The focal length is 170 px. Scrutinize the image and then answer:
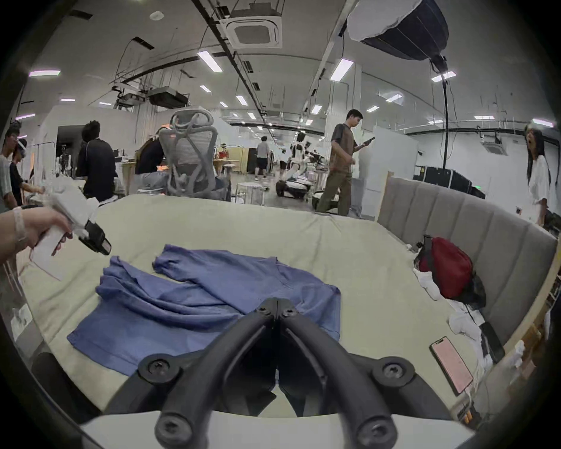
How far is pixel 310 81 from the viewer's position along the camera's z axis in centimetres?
499.7

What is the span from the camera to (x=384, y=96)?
469.4 cm

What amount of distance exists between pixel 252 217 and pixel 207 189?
69.7cm

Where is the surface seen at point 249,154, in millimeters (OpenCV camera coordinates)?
(-1335, -3003, 6776)

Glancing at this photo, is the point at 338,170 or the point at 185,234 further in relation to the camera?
the point at 338,170

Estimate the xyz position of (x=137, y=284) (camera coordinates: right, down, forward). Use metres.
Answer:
(-0.352, 0.146, 0.299)

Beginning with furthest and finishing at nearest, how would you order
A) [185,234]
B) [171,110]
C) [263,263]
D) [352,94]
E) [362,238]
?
[171,110]
[352,94]
[362,238]
[185,234]
[263,263]

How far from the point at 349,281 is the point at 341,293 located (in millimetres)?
63

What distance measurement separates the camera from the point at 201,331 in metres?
0.25

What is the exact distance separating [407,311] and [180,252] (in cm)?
67.5

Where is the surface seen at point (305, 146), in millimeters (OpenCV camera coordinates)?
(579, -1812, 3633)

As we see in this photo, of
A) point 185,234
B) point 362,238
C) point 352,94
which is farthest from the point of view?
point 352,94

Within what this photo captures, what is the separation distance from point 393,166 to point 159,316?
11.437ft

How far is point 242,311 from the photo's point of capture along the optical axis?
31.2 centimetres

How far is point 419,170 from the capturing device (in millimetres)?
3324

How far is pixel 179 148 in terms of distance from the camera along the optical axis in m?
1.08

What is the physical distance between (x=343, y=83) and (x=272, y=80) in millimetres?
2893

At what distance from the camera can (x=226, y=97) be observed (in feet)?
18.69

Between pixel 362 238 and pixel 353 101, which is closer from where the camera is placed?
pixel 362 238

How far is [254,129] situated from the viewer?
6766mm

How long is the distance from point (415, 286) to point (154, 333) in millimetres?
718

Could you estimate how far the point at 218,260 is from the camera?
0.47 meters

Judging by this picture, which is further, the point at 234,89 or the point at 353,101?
the point at 234,89
